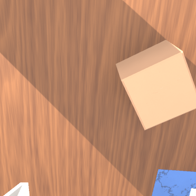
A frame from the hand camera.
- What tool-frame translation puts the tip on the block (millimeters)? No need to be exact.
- right by 42 mm, up by 31 mm, forward by 88 mm
